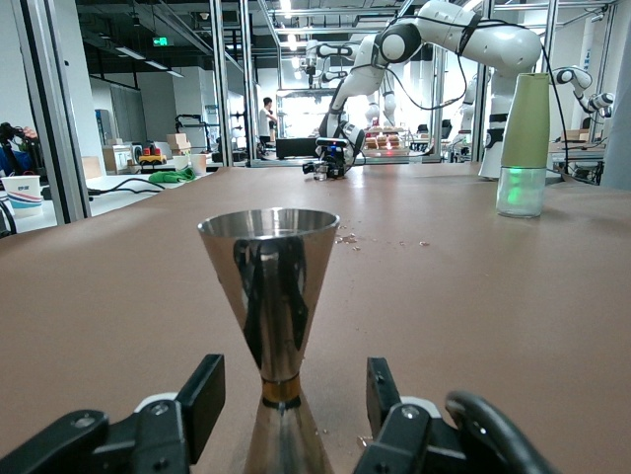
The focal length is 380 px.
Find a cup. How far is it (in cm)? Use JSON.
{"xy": [23, 190], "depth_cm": 84.6}
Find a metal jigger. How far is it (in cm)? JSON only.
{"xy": [268, 254], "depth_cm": 11.2}
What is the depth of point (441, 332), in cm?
28.7
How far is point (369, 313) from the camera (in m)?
0.322
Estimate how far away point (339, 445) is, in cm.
18.4
